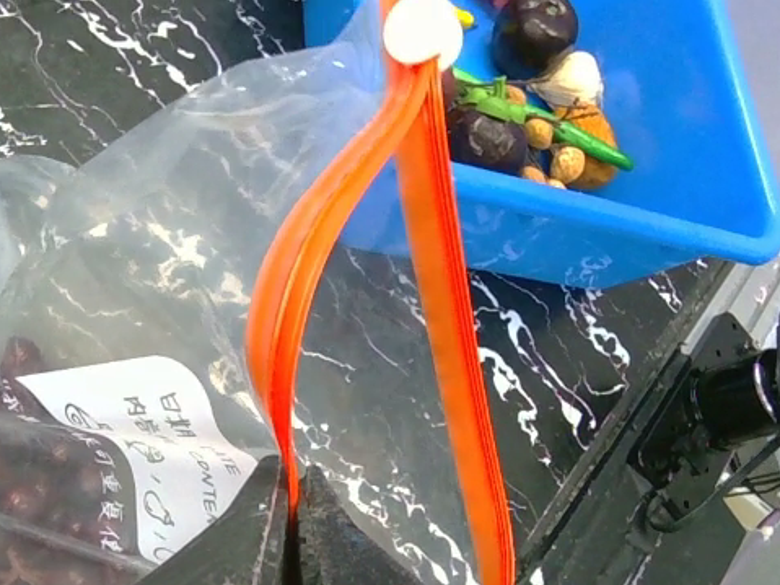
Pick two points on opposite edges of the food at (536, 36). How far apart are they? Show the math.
True span ≈ 6.2 cm
Opposite edges: (492, 36), (577, 36)
Span in pixels = 577 − 492 = 85 px
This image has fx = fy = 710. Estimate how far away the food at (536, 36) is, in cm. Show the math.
Distance = focal length × true span / span in pixels = 710 × 6.2 / 85 = 51.8 cm
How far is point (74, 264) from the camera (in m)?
0.366
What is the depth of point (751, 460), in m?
0.555
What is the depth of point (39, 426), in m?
0.340
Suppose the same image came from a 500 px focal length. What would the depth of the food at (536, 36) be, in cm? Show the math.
Distance = focal length × true span / span in pixels = 500 × 6.2 / 85 = 36.5 cm
